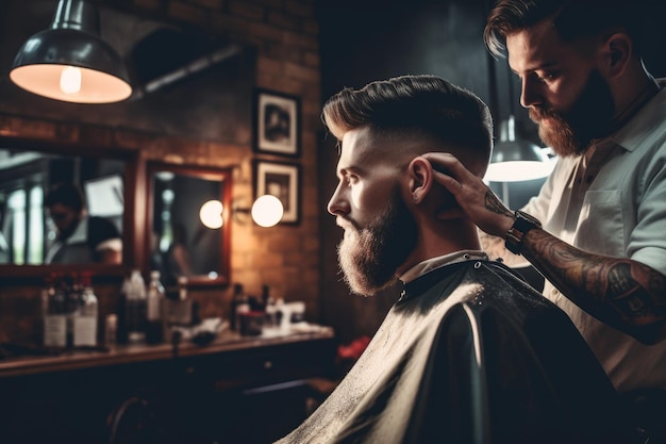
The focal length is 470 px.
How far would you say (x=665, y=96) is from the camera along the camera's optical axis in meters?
1.24

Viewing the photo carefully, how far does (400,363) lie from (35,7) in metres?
3.05

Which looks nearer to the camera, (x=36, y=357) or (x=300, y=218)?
(x=36, y=357)

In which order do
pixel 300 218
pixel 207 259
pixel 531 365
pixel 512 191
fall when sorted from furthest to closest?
pixel 300 218 → pixel 207 259 → pixel 512 191 → pixel 531 365

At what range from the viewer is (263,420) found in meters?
2.79

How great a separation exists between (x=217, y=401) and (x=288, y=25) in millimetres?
3064

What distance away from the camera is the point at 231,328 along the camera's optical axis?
3.27 meters

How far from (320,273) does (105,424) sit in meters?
2.15

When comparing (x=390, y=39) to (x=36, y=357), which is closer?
(x=36, y=357)

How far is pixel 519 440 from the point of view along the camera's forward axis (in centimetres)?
82

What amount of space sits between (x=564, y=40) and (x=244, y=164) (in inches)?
110

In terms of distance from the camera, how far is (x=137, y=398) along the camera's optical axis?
238 centimetres

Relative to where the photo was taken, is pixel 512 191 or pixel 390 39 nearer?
pixel 512 191

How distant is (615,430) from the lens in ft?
3.14

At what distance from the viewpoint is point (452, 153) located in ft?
3.97

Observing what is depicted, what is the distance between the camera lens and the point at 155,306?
9.19 feet

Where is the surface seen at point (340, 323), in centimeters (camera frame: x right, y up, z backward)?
(7, -84, -390)

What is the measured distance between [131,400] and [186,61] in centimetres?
230

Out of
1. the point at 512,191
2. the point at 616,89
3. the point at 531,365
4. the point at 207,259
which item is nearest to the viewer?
the point at 531,365

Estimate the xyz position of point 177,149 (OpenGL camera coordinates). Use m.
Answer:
(-1.10, 0.51, -3.33)

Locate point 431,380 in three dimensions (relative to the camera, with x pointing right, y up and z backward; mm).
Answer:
(188, -302, -898)

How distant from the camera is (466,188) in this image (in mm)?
1076

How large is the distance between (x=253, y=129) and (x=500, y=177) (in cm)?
214
